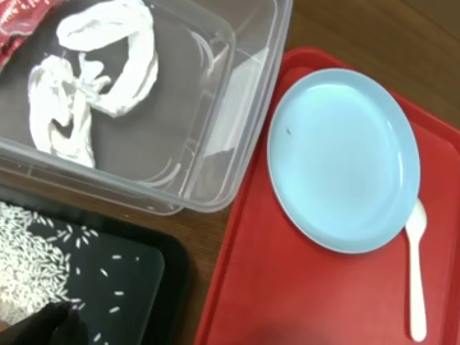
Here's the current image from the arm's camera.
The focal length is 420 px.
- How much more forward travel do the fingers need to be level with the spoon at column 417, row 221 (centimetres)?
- ~32.1cm
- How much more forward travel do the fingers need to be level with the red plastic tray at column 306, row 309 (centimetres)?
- ~22.2cm
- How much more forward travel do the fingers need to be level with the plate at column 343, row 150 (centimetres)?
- ~32.7cm
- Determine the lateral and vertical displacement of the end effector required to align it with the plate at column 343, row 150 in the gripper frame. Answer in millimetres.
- 62mm right / 91mm down
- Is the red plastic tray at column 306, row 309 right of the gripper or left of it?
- right
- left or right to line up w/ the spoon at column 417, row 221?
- right
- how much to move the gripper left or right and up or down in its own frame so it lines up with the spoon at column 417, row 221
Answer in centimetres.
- 14.9cm right / 17.4cm down
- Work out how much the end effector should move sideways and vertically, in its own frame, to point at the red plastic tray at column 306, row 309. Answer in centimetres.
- 2.2cm right / 20.8cm down
